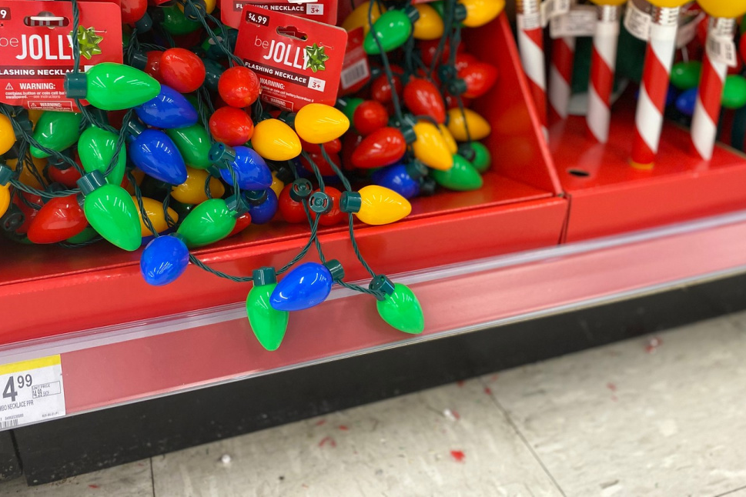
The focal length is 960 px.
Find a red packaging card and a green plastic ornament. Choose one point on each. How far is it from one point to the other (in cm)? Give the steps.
Red packaging card: pixel (37, 48), depth ≈ 56.8 cm
Green plastic ornament: pixel (110, 211), depth ≈ 56.6 cm
Difference across the image ≈ 10.6 cm
Depth difference = 56.8 − 56.6 = 0.2 cm
Distance = √(difference across the image² + depth difference²) = √(10.6² + 0.2²) = 10.6 cm
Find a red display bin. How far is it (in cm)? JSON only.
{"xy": [412, 244], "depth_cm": 66.0}
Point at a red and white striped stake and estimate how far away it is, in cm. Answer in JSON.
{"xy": [654, 85], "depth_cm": 76.1}
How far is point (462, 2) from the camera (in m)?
0.74
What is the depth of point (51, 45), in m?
0.57
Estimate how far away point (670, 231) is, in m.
0.75
